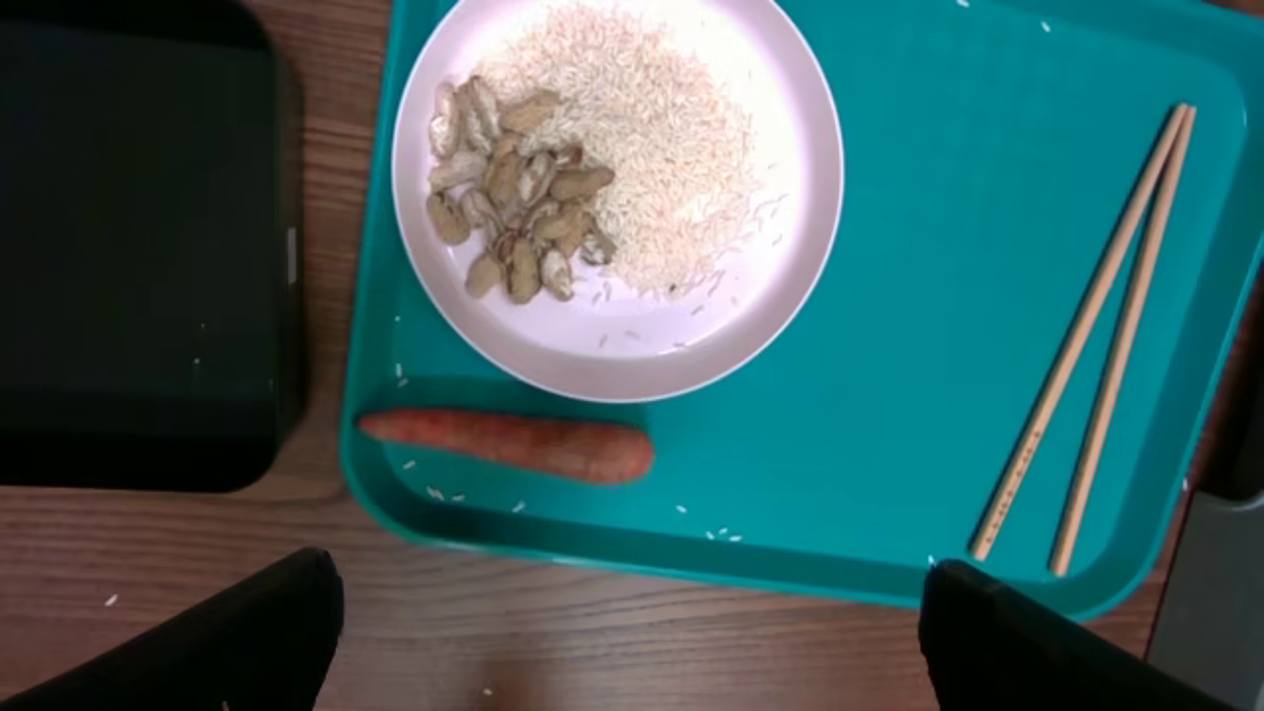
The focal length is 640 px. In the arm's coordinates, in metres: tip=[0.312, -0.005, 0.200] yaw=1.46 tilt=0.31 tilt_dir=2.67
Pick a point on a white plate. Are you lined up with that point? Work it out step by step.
White plate: pixel (629, 348)
Going straight down, the gripper lands at: (584, 359)
Offset right in the picture ~ 0.020 m
Offset up in the picture ~ 0.004 m
Picture right, in the arm's axes = (cos(yaw), sin(yaw)) = (cos(1.46), sin(1.46)) = (0.111, 0.994)
Picture up, in the arm's axes = (-sin(yaw), cos(yaw)) = (-0.994, 0.111)
Move = offset right * picture right + offset up * picture up = 0.020 * (0.111, 0.994) + 0.004 * (-0.994, 0.111) = (-0.002, 0.020) m
New position = tip + move = (0.312, -0.005) + (-0.002, 0.020) = (0.310, 0.015) m
Length of the move = sqrt((-0.002)**2 + 0.020**2) = 0.02010 m
Lined up (within 0.02 m)? 0.02010 >= 0.02, so no
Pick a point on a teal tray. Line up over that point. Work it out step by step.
Teal tray: pixel (832, 455)
Going straight down, the gripper lands at: (584, 359)
Offset right in the picture ~ 0.122 m
Offset up in the picture ~ -0.051 m
Picture right, in the arm's axes = (cos(yaw), sin(yaw)) = (cos(1.46), sin(1.46)) = (0.111, 0.994)
Picture up, in the arm's axes = (-sin(yaw), cos(yaw)) = (-0.994, 0.111)
Move = offset right * picture right + offset up * picture up = 0.122 * (0.111, 0.994) + (-0.051) * (-0.994, 0.111) = (0.064, 0.116) m
New position = tip + move = (0.312, -0.005) + (0.064, 0.116) = (0.376, 0.111) m
Length of the move = sqrt(0.064**2 + 0.116**2) = 0.132 m
Lined up already (within 0.02 m)? 0.132 >= 0.02, so no
